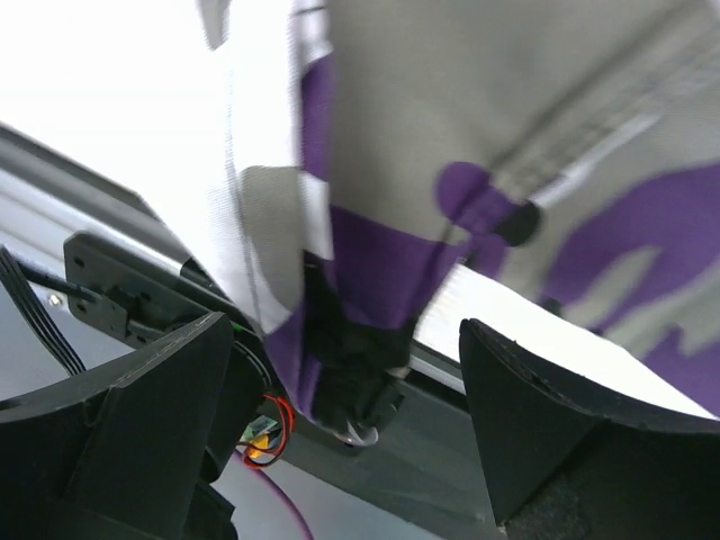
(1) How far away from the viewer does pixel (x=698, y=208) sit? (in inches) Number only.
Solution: 5.4
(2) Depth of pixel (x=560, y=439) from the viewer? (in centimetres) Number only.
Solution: 7.3
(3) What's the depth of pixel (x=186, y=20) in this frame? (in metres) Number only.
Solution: 0.151
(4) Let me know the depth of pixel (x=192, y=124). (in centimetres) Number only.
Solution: 17.3
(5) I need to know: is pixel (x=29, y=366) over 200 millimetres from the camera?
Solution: Yep.
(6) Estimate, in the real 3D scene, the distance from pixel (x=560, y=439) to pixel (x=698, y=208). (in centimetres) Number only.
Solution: 10.8
